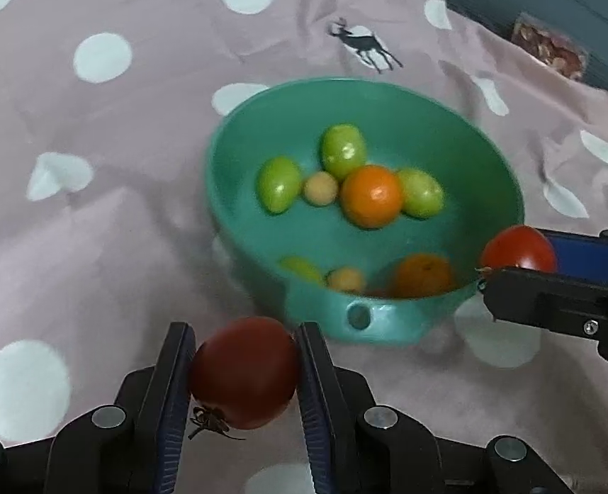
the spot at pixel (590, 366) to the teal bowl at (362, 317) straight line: 21 cm
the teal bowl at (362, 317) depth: 20 cm
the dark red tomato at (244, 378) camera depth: 10 cm
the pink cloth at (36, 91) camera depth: 39 cm
